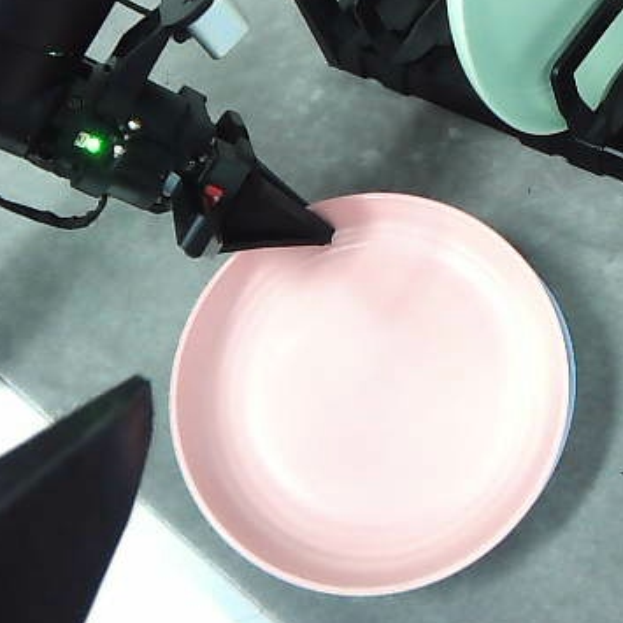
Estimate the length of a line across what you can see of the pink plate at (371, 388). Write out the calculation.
True span ≈ 21.1 cm
Edges: (201, 506), (543, 288)
Span in pixels = √((543 - 201)² + (506 - 288)²) = 406 px
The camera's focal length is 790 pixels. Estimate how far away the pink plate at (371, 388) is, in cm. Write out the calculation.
Depth = focal length × true span / span in pixels = 790 × 21.1 / 406 = 41.1 cm
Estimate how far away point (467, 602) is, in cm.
37.9
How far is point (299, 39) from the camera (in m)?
0.65
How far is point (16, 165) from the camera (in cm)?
67.1
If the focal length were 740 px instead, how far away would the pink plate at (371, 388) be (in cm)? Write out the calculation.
Depth = focal length × true span / span in pixels = 740 × 21.1 / 406 = 38.5 cm
